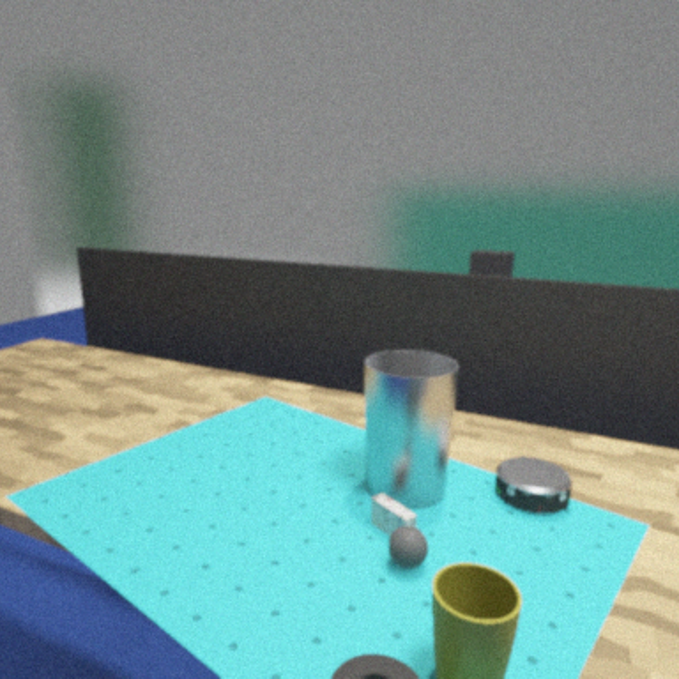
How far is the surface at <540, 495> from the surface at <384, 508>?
180 mm
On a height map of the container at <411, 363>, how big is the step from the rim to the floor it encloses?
160 mm
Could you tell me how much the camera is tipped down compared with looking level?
15 degrees
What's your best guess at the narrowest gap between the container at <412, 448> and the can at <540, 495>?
57 mm
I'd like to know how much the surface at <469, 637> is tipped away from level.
87 degrees
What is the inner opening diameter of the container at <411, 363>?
102 mm
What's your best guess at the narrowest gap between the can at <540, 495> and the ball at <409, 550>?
146 mm
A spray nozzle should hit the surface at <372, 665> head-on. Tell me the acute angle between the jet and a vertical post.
2 degrees
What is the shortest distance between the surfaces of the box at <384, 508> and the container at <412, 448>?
27 mm
